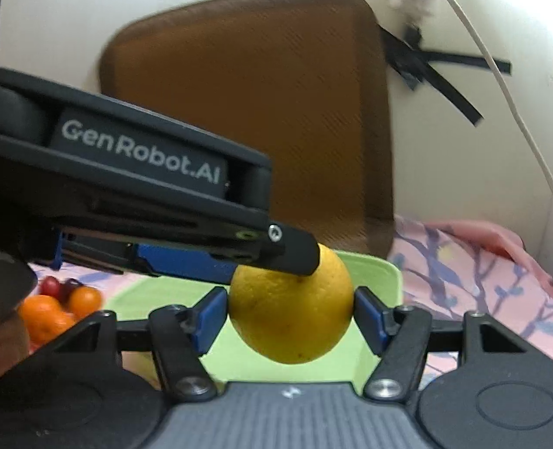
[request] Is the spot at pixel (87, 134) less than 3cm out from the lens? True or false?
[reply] False.
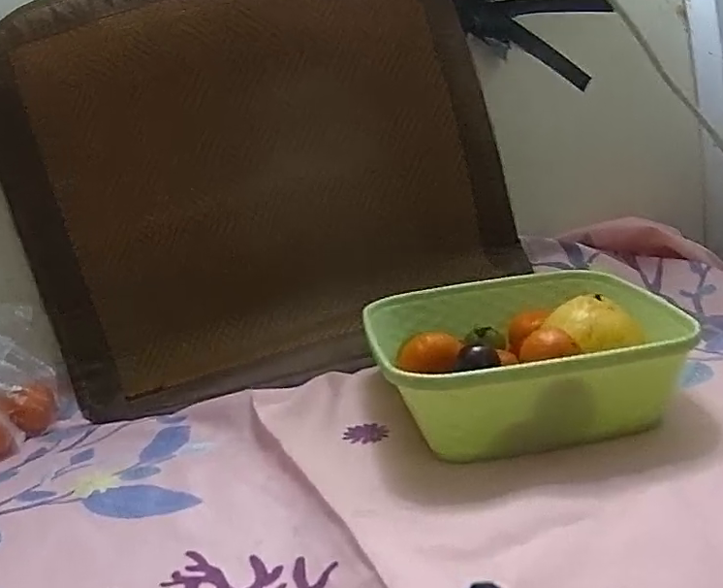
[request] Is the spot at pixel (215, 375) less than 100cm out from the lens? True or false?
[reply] True.
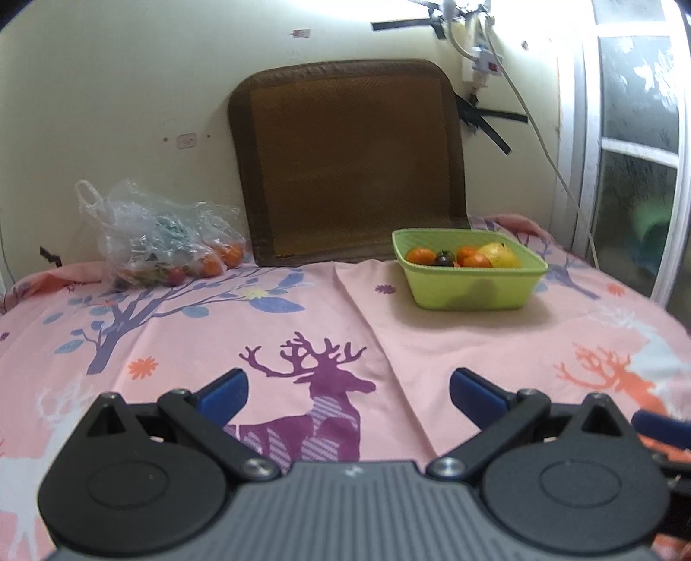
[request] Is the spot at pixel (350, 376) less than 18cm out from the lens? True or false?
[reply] False.
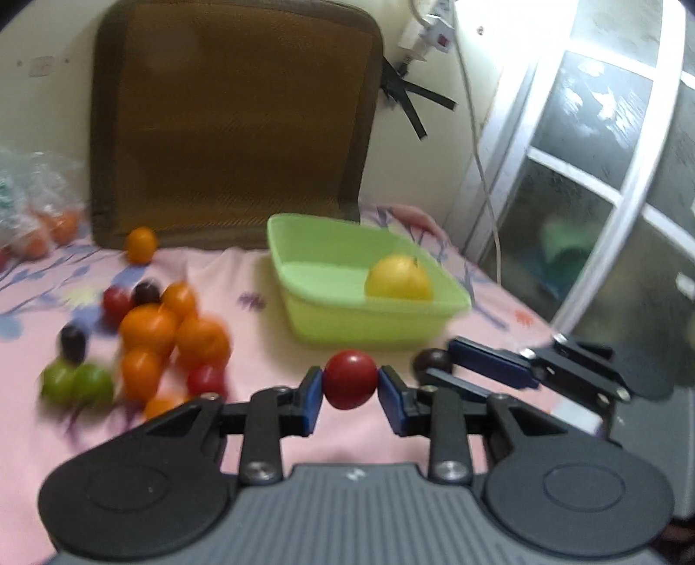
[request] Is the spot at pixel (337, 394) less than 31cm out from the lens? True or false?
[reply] True.
